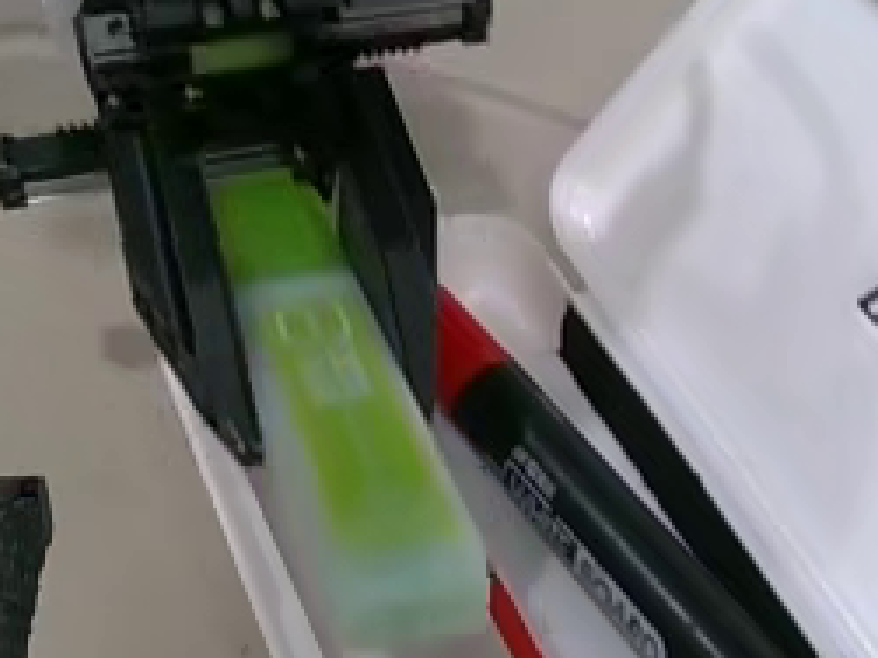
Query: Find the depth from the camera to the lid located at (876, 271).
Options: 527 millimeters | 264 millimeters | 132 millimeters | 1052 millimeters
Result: 264 millimeters
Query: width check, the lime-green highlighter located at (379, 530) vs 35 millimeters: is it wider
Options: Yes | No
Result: No
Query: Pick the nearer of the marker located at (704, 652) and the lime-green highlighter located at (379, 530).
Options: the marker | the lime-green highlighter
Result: the lime-green highlighter
